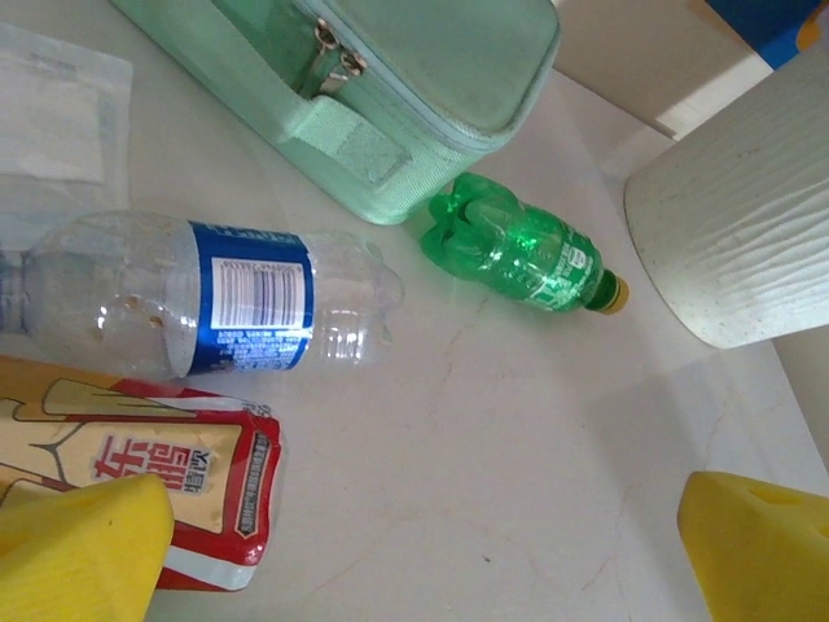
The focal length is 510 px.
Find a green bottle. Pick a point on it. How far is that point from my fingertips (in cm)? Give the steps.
Where the fingertips would meet: pixel (423, 499), depth ~ 9.4 cm
Green bottle: pixel (501, 242), depth ~ 29.2 cm
Ahead = object depth - fingertip depth = 29.2 - 9.4 = 19.8 cm
Right of the fingertips ~ 4.8 cm
Down from the fingertips ~ -7.3 cm
Distance = sqrt(ahead**2 + right**2 + down**2) = sqrt(19.8**2 + 4.8**2 + (-7.3)**2) = 21.6 cm
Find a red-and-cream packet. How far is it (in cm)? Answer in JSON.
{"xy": [75, 428], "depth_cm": 13.2}
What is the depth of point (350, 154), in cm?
26.2
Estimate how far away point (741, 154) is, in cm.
42.8
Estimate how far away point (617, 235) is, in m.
0.49
